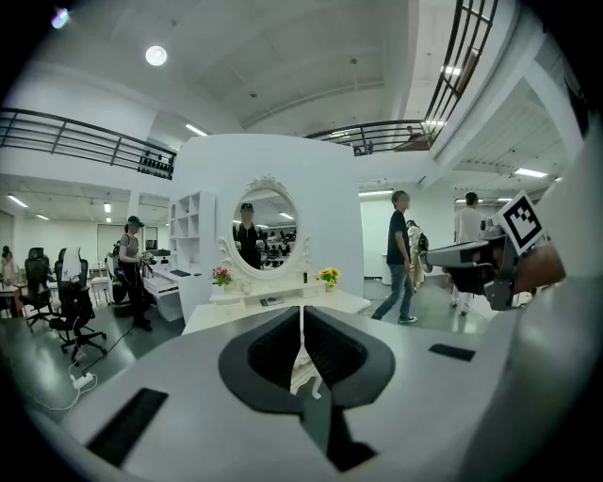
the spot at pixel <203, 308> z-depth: 72.3 centimetres.
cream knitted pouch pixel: Not in view.
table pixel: <236, 310>
